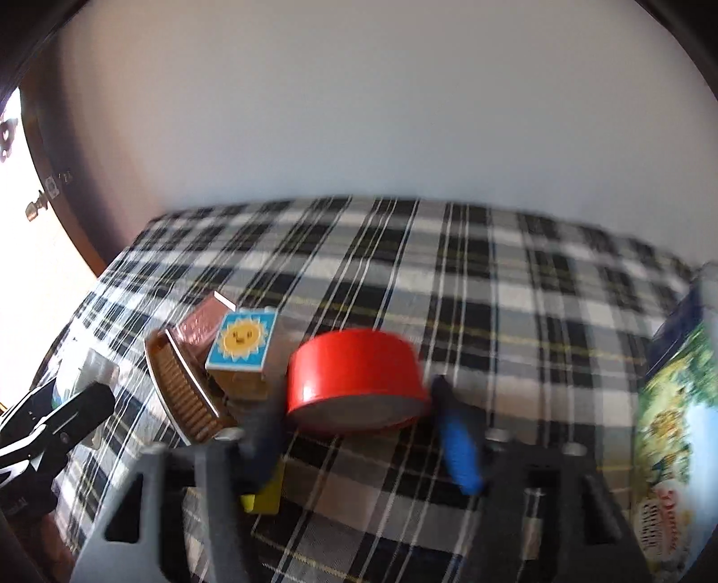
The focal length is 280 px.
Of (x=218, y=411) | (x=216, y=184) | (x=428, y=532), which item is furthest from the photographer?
(x=216, y=184)

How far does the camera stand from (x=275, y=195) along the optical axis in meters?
0.323

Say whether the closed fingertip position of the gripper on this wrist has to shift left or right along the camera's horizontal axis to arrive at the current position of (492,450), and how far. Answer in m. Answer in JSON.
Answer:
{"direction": "right", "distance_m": 0.038}

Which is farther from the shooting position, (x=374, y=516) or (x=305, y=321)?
(x=305, y=321)

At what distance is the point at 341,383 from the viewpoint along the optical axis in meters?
0.091

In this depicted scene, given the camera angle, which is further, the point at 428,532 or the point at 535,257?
the point at 535,257

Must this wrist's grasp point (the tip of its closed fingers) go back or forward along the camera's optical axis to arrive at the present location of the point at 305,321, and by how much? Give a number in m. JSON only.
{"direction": "forward", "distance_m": 0.065}

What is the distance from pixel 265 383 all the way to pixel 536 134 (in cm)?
29.0

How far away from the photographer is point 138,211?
0.406 m

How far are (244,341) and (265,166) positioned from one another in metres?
0.250

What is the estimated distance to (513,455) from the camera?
0.064 m

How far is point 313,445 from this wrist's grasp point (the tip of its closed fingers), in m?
0.046

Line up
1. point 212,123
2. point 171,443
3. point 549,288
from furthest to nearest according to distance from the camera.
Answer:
point 212,123, point 549,288, point 171,443

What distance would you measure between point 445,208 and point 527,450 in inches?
9.75

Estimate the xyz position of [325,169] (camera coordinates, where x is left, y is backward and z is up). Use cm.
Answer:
(4.1, -27.7, 15.6)

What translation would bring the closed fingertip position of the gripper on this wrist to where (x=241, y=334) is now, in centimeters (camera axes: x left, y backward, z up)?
(6.8, -1.3, 2.2)

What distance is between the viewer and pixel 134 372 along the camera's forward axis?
0.185 meters

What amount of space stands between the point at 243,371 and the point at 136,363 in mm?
167

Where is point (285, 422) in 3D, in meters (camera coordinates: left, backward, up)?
(0.030, -0.100, -0.045)

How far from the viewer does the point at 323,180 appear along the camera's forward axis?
290 millimetres

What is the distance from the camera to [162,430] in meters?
0.148

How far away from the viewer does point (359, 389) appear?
89 mm

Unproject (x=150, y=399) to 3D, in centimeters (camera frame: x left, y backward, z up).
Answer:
(17.1, -16.6, -7.3)

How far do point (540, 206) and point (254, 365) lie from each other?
29.7cm

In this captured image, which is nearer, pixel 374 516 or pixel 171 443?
pixel 374 516

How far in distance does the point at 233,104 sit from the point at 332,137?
0.132m

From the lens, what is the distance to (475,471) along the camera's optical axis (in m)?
0.064
